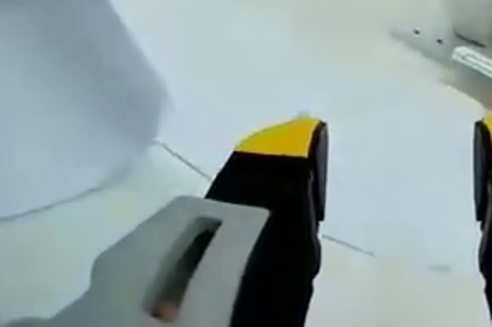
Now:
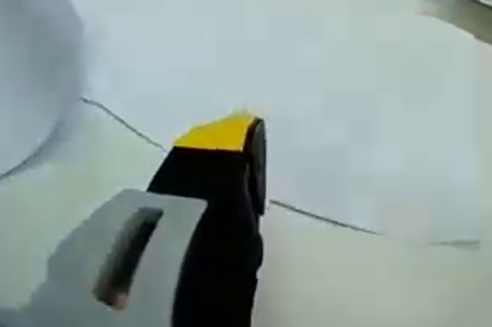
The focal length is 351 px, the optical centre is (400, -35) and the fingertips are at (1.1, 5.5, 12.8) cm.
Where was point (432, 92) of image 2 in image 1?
[439, 155]
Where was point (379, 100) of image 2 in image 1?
[395, 159]
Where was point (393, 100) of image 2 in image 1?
[406, 160]
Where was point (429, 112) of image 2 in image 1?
[435, 172]
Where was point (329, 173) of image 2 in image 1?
[350, 216]
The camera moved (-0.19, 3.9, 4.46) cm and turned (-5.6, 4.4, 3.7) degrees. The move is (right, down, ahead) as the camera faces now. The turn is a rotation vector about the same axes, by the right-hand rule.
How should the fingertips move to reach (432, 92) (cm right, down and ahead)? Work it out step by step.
In image 1: (439, 155)
Lens distortion: too large to triangulate
Depth by eye ≈ 20.8 cm
Right of the camera ≈ 2.0 cm
Down from the camera ≈ 7.9 cm
From the fingertips = (right, down, depth) - fingertips = (2.0, 7.9, 20.8) - (1.1, 5.5, 12.8) = (0.9, 2.4, 8.0) cm
Between the fingers? no
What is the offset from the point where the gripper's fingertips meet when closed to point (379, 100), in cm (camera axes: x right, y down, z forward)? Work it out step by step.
In image 1: (395, 159)
Lens distortion: too large to triangulate
Depth by eye ≈ 19.5 cm
Right of the camera ≈ -1.2 cm
Down from the camera ≈ 7.9 cm
From the fingertips = (right, down, depth) - fingertips = (-1.2, 7.9, 19.5) - (1.1, 5.5, 12.8) = (-2.3, 2.4, 6.7) cm
Between the fingers? no
